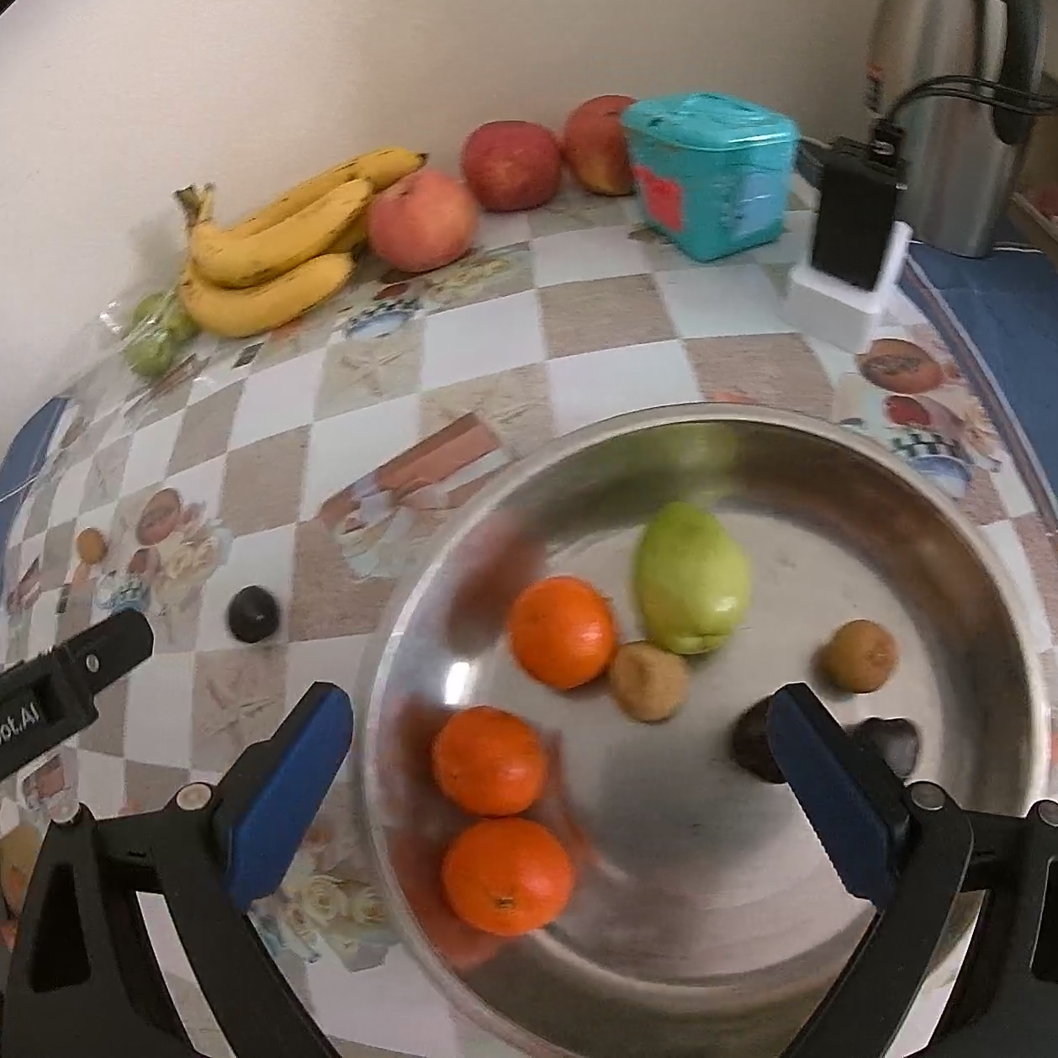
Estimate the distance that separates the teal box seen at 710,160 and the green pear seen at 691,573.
205 millimeters
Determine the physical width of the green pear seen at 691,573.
36 millimeters
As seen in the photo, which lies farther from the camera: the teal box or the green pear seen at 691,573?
The teal box
